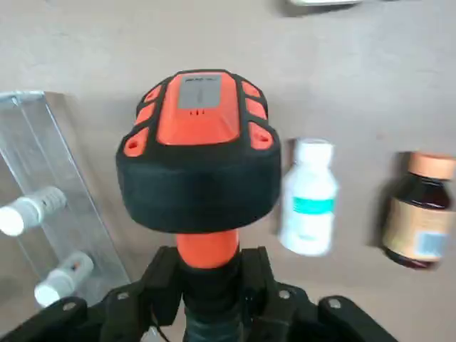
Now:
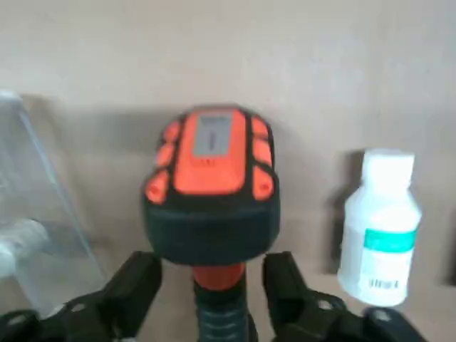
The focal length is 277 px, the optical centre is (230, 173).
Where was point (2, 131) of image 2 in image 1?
[32, 118]
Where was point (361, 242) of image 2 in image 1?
[292, 207]
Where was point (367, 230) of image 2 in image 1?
[294, 198]
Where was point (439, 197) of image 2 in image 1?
[364, 176]
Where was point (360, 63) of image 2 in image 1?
[298, 70]
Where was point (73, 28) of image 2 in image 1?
[83, 42]
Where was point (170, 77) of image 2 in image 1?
[155, 79]
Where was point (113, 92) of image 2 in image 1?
[113, 91]
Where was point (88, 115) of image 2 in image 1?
[95, 107]
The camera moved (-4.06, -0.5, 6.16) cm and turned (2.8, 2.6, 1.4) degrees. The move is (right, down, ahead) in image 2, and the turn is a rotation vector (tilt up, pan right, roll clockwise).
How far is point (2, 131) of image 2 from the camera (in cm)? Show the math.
In image 1: (32, 118)
Lens distortion: small
With the camera's turn undone = (32, 118) rotated by (-2.8, -2.6, -1.4) degrees = (13, 135)
Parallax in x = 13 − 2 = 11 px
Pixels from centre = 13 − 230 = -217 px
Depth = (focal length × move right − pixels from centre × move ahead) ÷ parallax = (277 × (-4.06) − (-217) × 6.16) ÷ 11 = (-1124.62 − (-1336.72)) ÷ 11 = 212.1 ÷ 11 = 19.3 cm
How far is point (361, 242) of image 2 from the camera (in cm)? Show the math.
In image 1: (292, 207)
Lens distortion: small
With the camera's turn undone = (292, 207) rotated by (-2.8, -2.6, -1.4) degrees = (280, 219)
Parallax in x = 280 − 361 = -81 px
Pixels from centre = 280 − 230 = 50 px
Depth = (focal length × move right − pixels from centre × move ahead) ÷ parallax = (277 × (-4.06) − 50 × 6.16) ÷ (-81) = (-1124.62 − 308) ÷ (-81) = -1432.62 ÷ (-81) = 17.7 cm
